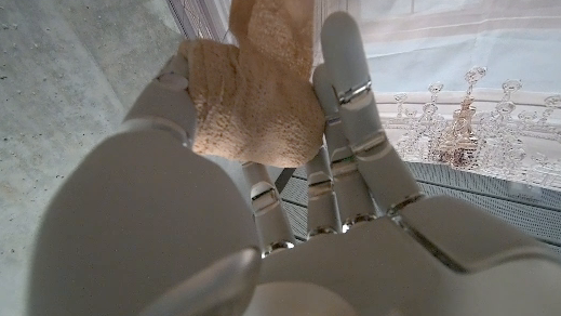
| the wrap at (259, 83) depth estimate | 102 millimetres. |
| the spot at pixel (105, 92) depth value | 692 millimetres. |
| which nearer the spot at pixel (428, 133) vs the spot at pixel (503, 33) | The spot at pixel (503, 33). |
